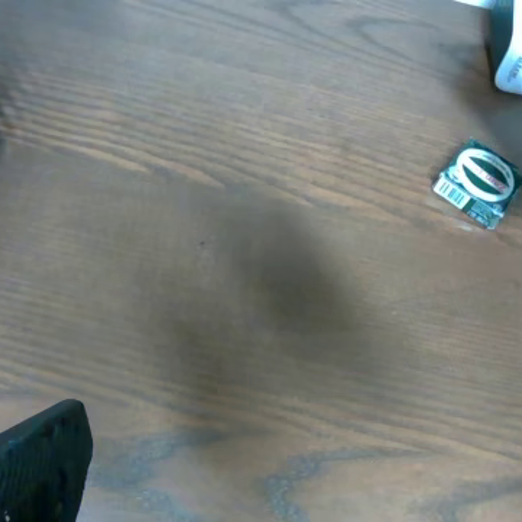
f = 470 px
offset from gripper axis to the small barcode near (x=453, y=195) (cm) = 12.4 to the right / 6.0 down
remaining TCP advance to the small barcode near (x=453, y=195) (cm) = 33.5
